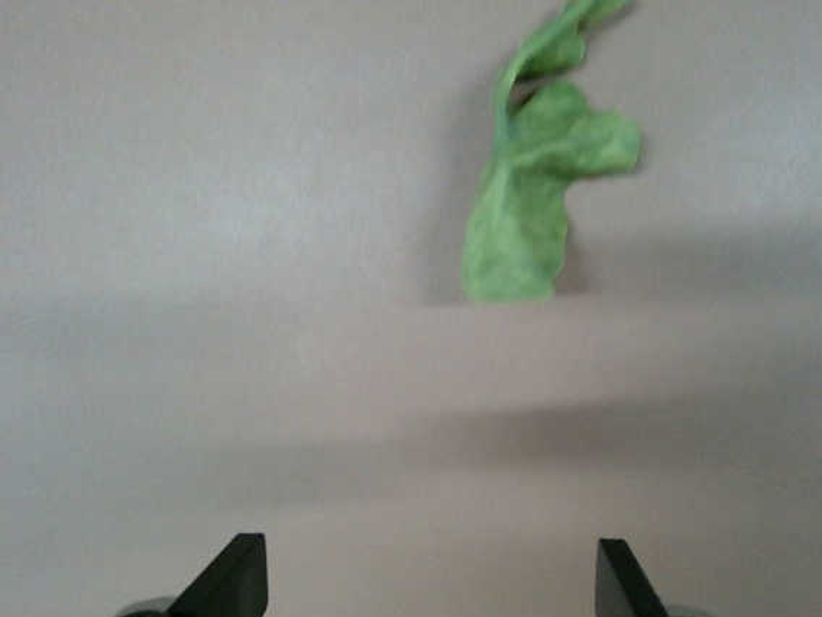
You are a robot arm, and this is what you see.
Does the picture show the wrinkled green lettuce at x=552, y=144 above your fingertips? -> Yes.
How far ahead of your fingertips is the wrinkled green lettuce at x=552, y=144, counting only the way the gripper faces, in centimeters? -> About 7.1 centimeters.
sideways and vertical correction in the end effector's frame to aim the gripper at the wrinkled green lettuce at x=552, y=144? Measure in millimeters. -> Move 44 millimeters right and 140 millimeters up.
